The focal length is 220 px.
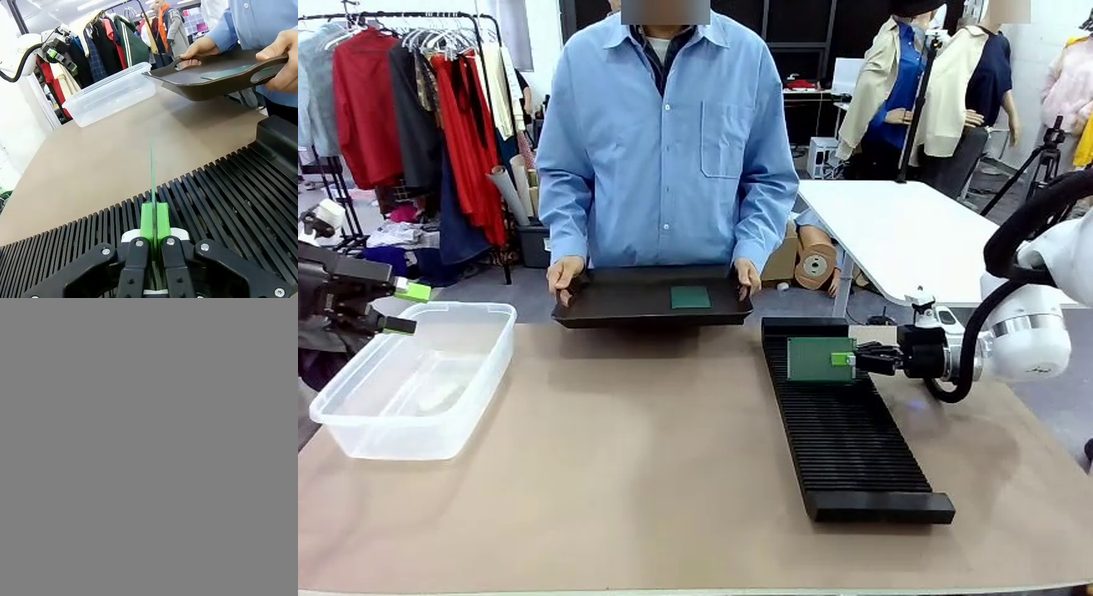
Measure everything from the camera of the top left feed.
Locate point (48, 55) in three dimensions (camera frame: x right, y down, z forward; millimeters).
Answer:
(-345, -321, 671)

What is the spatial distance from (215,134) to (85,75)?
1731mm

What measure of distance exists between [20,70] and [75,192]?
596 mm

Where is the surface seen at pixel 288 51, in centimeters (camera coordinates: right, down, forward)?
(18.5, -13.1, 23.9)

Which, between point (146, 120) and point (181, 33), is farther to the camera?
point (181, 33)

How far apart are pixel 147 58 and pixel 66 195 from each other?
1.640 metres

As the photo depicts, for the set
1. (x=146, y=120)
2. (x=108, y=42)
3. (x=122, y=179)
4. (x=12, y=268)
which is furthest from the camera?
(x=108, y=42)

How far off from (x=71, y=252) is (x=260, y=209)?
20.1 cm

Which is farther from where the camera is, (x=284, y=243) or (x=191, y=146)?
(x=191, y=146)

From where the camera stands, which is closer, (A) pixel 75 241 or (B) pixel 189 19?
(A) pixel 75 241

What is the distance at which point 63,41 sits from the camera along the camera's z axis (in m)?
0.729

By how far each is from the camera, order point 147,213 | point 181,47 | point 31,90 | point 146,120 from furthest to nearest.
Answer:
1. point 181,47
2. point 31,90
3. point 146,120
4. point 147,213

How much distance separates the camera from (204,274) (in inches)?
3.71

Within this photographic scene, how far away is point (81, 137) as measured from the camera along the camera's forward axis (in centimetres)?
66.3

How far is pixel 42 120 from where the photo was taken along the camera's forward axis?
193.5 cm

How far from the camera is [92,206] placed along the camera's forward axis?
0.323 m

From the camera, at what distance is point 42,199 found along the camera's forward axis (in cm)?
41.2

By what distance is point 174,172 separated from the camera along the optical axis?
1.041 feet

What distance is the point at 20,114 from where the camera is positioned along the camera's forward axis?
5.808ft

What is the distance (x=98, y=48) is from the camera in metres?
1.725

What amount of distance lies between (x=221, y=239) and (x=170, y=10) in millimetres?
3413

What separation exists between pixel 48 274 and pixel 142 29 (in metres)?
4.169

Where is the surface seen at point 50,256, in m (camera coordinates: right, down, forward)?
(-0.117, 0.126, 0.226)
